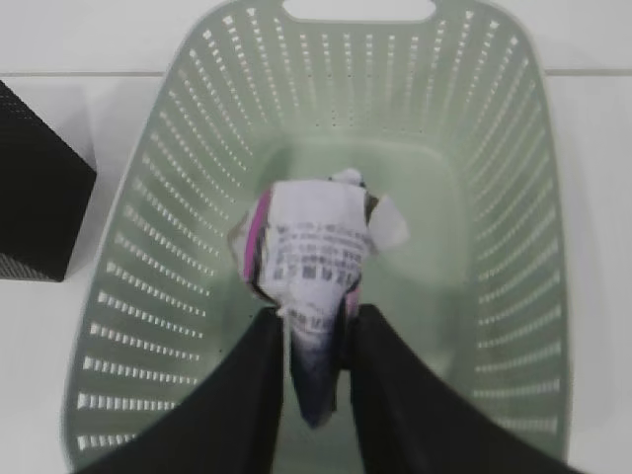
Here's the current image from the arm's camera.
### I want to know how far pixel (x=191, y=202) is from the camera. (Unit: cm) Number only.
23.1

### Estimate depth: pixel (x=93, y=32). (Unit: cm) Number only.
35.4

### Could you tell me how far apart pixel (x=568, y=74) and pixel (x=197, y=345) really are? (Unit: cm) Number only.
25.7

